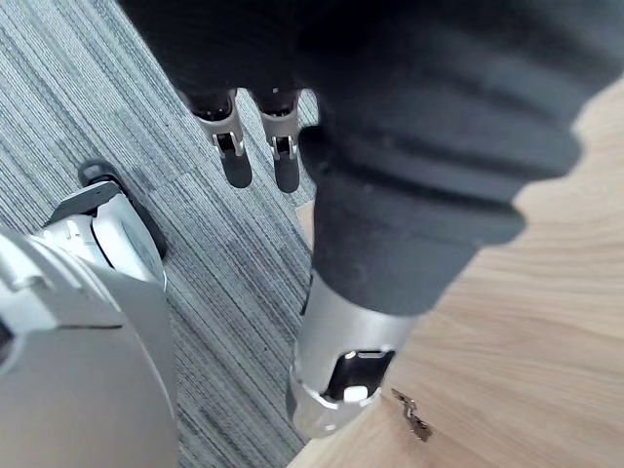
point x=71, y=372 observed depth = 4.3 inches
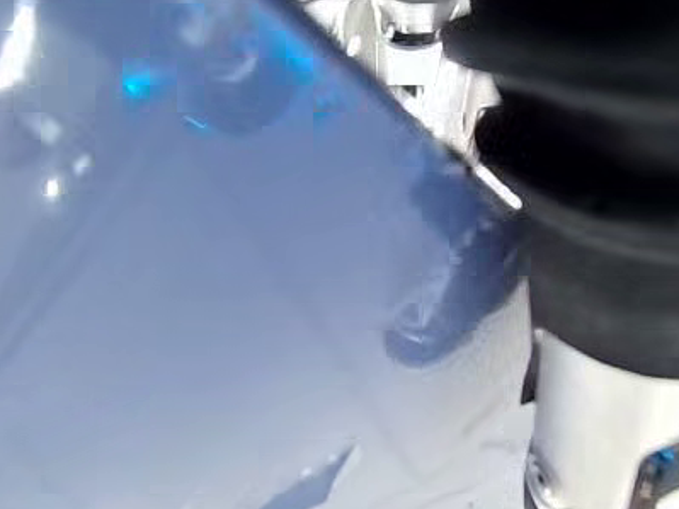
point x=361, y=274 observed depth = 2.8 inches
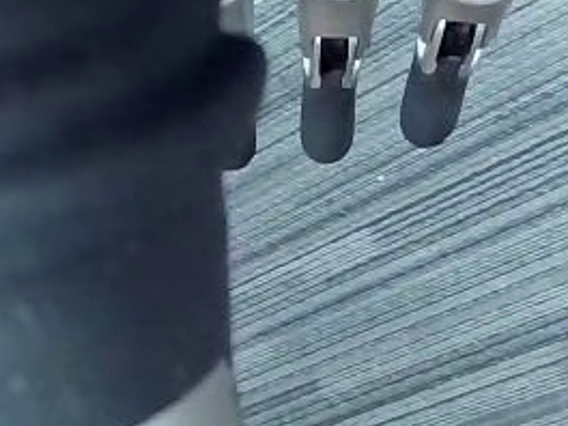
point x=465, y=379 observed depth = 22.2 inches
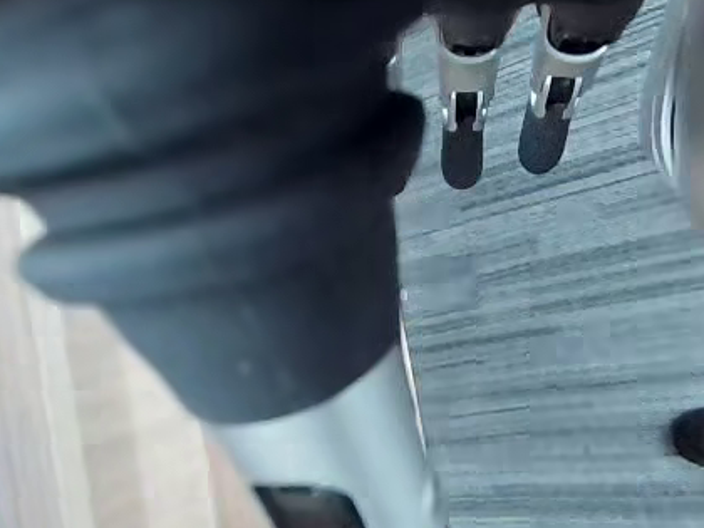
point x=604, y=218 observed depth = 22.3 inches
